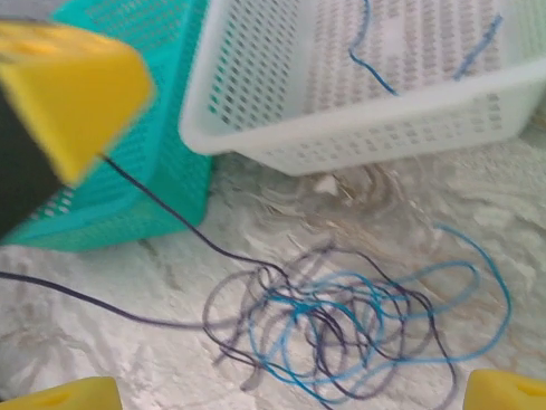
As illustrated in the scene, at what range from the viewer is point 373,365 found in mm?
281

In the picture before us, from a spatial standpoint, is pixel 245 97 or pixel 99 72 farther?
pixel 245 97

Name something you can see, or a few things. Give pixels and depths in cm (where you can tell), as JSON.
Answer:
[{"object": "teal basket", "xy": [152, 28], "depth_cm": 57.8}, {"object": "black cable", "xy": [204, 239]}]

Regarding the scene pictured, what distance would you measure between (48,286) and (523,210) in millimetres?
477

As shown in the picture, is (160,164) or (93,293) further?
(93,293)

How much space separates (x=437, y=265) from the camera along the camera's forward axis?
0.292 m

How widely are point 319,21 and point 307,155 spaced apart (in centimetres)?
20.7

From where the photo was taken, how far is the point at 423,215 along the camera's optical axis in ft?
1.032

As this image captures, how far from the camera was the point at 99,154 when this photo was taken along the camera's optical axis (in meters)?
0.129

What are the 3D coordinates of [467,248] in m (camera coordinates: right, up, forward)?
(0.131, -0.029, 0.288)

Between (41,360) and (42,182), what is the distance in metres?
0.402

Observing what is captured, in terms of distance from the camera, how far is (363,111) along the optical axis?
24.8cm

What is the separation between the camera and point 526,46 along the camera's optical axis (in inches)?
12.10

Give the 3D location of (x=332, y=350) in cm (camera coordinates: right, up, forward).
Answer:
(4.2, -10.2, 30.0)

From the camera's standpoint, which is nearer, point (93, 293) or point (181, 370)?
point (181, 370)

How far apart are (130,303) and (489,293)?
316 millimetres

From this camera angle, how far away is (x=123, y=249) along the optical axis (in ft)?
1.516

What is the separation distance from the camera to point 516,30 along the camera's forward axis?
0.331 meters
